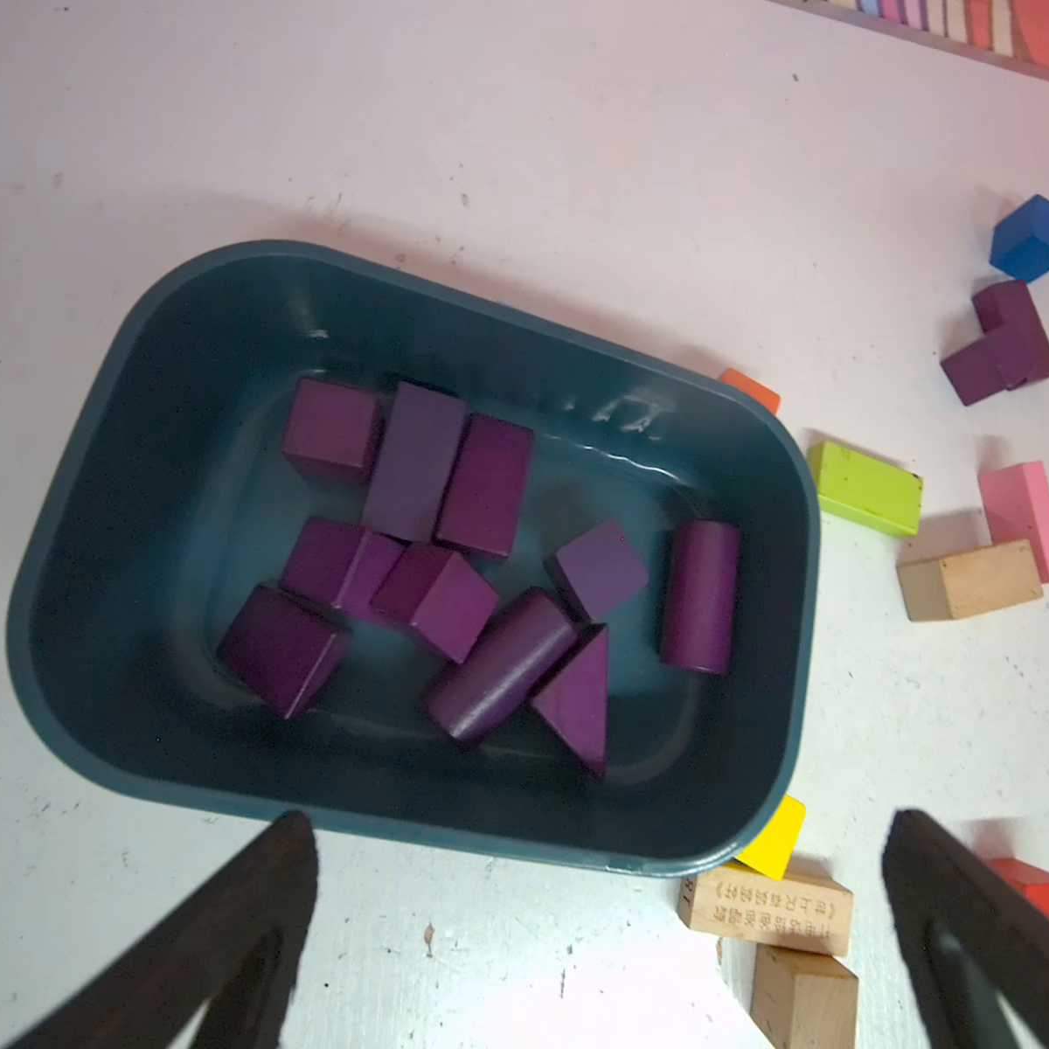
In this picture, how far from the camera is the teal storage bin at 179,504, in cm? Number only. 22
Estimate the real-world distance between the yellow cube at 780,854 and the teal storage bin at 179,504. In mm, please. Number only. 263
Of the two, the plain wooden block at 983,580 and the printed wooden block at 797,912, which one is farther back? plain wooden block
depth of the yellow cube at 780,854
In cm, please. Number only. 24
